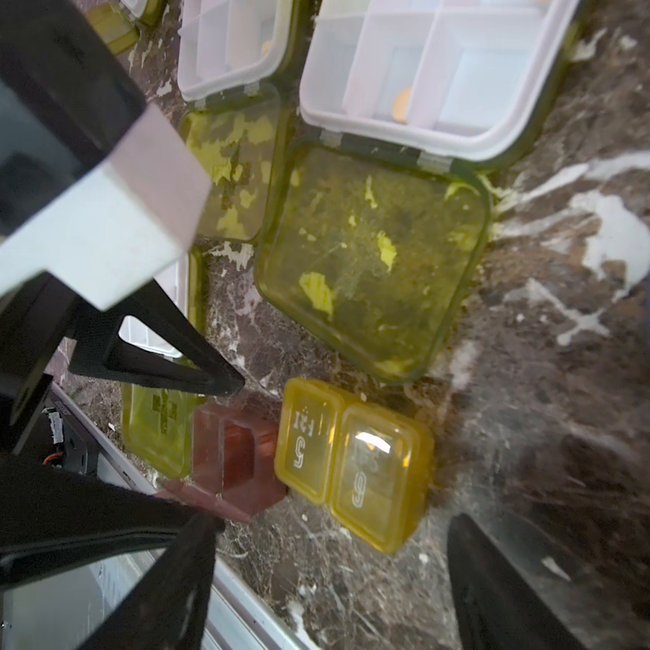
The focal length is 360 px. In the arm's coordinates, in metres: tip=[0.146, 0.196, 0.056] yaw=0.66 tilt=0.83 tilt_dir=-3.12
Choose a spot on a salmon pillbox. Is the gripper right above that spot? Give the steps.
Salmon pillbox: pixel (239, 456)
Spot straight below the gripper: (384, 497)
Error right in the picture ≈ -0.091 m
Error up in the picture ≈ -0.011 m, after correcting for the viewing angle (in raw pixels, the point is above the landing spot)
Picture right, in the arm's axes = (cos(yaw), sin(yaw)) = (cos(0.66), sin(0.66)) = (0.790, 0.613)
Picture up, in the arm's axes = (-sin(yaw), cos(yaw)) = (-0.613, 0.790)
Move = error right * picture right + error up * picture up = -0.091 * (0.790, 0.613) + (-0.011) * (-0.613, 0.790) = (-0.065, -0.064) m
Target = tip + move = (0.146, 0.196) + (-0.065, -0.064) = (0.081, 0.132) m
Distance to move = sqrt((-0.065)^2 + (-0.064)^2) = 0.091 m
Lined up (within 0.02 m)? 0.091 >= 0.02, so no
